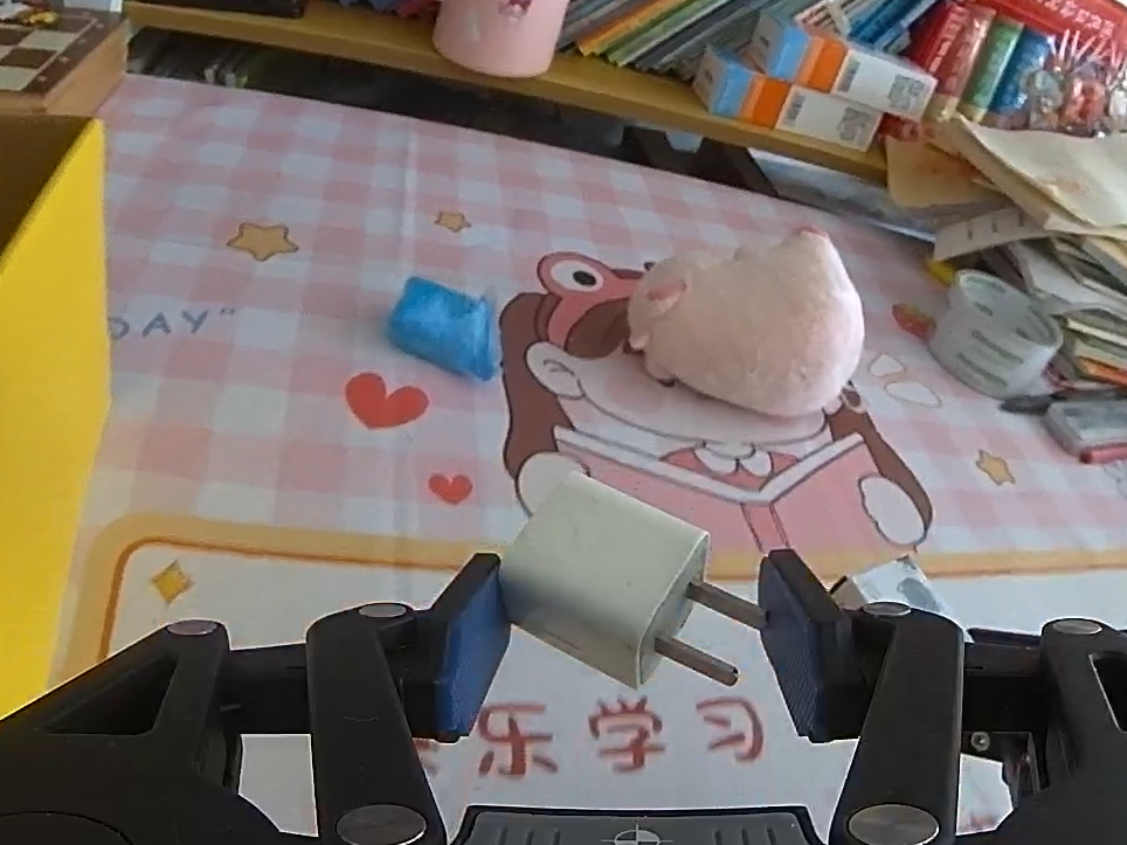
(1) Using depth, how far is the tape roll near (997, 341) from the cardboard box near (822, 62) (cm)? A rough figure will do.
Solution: Just about 26 centimeters.
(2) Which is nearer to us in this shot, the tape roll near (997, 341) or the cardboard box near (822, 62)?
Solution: The tape roll is nearer the lens.
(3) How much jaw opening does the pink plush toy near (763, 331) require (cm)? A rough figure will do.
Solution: It measures about 7 centimeters.
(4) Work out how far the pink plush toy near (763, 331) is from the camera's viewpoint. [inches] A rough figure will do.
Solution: It's 15 inches away.
